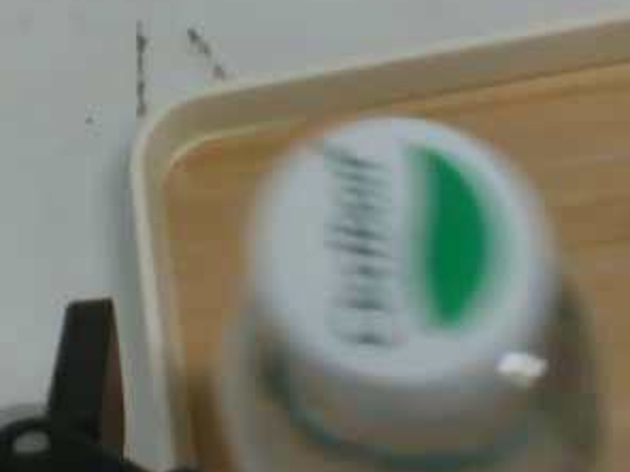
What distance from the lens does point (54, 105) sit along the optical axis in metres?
0.350

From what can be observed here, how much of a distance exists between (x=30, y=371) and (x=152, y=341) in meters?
0.034

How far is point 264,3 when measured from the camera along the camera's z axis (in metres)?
0.359

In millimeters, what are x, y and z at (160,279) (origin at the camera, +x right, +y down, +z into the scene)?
(-38, 11, 316)

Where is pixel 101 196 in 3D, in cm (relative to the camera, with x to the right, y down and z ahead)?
(-5.6, -1.0, 33.7)

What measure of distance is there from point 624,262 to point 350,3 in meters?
0.103

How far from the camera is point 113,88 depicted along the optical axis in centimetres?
35.1

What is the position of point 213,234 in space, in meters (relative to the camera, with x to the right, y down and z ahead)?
(-0.026, 0.000, 0.326)

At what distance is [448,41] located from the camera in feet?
1.090

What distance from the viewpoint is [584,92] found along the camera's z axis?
333 mm

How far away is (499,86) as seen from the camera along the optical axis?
337 mm

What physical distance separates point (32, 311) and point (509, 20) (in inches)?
5.83

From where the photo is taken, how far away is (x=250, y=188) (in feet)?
1.085

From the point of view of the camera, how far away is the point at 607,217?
0.319 m

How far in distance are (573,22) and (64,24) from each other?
0.139 metres

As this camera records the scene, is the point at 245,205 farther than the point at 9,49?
No

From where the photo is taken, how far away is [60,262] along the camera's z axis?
1.080 feet

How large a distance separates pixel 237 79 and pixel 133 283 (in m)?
0.059
